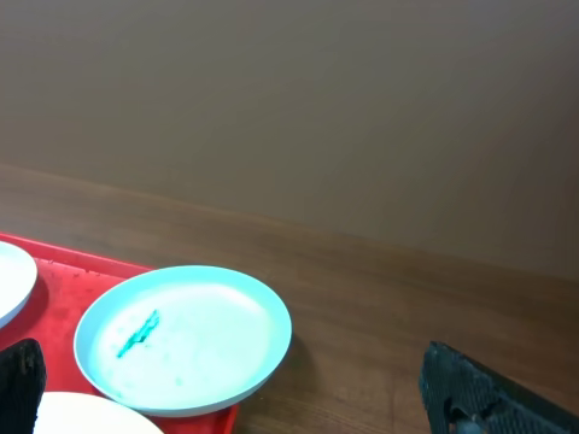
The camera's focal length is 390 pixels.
| forward gap from the gripper tips along the gripper's axis to the top plate seen at (181, 344) | 19 cm. |
| sideways offset of the top plate seen at (181, 344) from fingertips | 5 cm left. |
